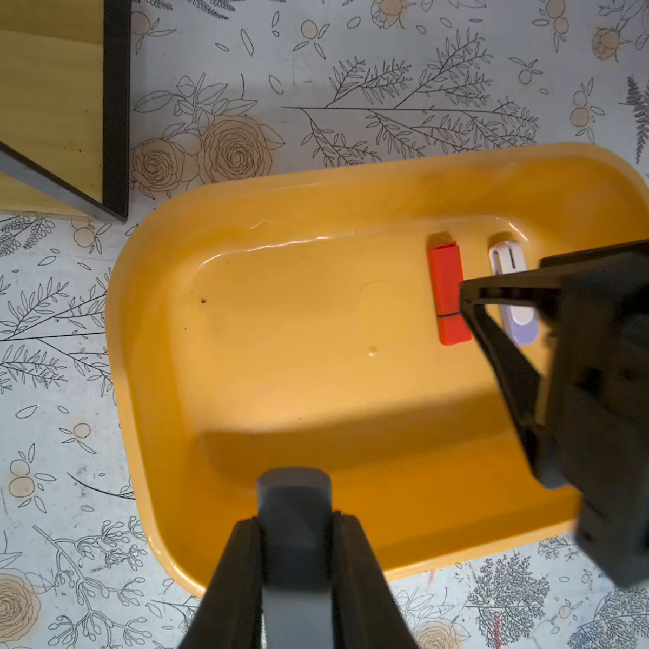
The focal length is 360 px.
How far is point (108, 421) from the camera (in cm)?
19.9
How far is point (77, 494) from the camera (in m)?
0.20
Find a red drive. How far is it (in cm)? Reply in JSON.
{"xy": [444, 255], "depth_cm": 20.5}
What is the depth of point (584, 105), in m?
0.22
